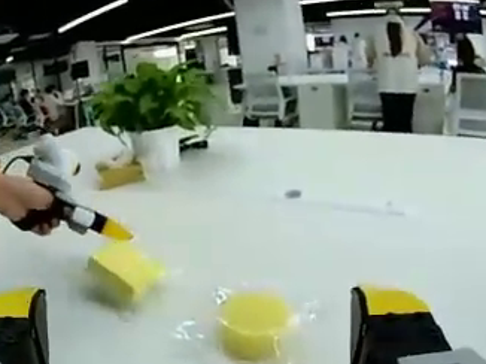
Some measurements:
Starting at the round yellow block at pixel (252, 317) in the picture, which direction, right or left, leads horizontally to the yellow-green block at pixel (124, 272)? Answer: left
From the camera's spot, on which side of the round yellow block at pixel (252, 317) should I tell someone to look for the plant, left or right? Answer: left
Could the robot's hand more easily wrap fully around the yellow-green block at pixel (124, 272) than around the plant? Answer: yes
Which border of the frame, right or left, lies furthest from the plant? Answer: right
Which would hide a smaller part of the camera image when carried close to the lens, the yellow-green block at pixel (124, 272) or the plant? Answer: the yellow-green block
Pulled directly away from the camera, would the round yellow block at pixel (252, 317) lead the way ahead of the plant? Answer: no
